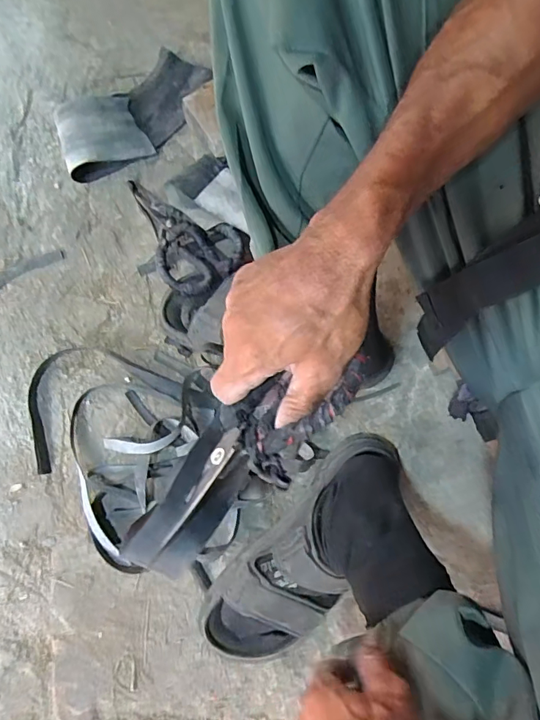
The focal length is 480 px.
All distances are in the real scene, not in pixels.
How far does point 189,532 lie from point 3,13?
3.010ft

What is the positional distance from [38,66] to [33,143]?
132 millimetres

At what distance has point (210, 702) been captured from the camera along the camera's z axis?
0.54m

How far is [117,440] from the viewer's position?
0.59 metres

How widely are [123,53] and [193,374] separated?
0.53 metres

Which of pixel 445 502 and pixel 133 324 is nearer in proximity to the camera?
pixel 445 502

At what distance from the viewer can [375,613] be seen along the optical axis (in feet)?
1.30

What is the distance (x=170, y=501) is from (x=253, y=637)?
0.30m

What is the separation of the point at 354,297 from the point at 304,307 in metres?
0.03

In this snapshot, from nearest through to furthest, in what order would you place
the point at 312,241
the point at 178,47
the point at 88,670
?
the point at 312,241 → the point at 88,670 → the point at 178,47

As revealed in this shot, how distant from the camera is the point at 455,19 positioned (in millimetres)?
290

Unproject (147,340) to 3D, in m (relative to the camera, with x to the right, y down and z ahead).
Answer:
(-0.161, -0.024, 0.634)

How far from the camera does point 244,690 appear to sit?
53.7 centimetres

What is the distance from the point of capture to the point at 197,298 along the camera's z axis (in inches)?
23.67

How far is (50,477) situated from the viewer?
1.958 feet

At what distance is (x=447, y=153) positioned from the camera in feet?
0.95

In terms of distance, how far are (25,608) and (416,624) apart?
459 mm

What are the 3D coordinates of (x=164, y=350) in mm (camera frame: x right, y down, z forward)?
(-139, -11, 630)

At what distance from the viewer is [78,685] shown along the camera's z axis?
21.15 inches

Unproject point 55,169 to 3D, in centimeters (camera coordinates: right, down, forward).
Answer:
(-31.2, -27.6, 70.8)

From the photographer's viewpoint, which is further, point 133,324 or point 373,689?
point 133,324

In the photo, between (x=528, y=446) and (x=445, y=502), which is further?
(x=445, y=502)

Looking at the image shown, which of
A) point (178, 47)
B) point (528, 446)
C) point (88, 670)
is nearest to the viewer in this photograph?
point (528, 446)
